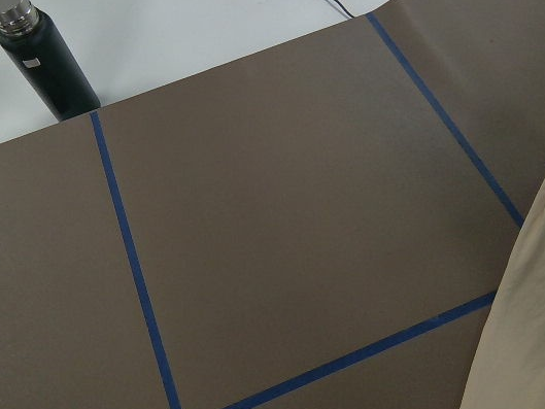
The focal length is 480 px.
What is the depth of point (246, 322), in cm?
48.6
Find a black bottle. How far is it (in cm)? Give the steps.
Location: (28, 35)
Opposite edges: (19, 68), (61, 38)
Size in pixels = √((61 − 19)² + (68 − 38)²) = 52 px
Real size ≈ 6.5 cm
Distance = focal length × real size ÷ size in pixels = 480 × 6.5 ÷ 52 = 60.0 cm
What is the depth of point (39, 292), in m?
0.52
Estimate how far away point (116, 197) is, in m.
0.57
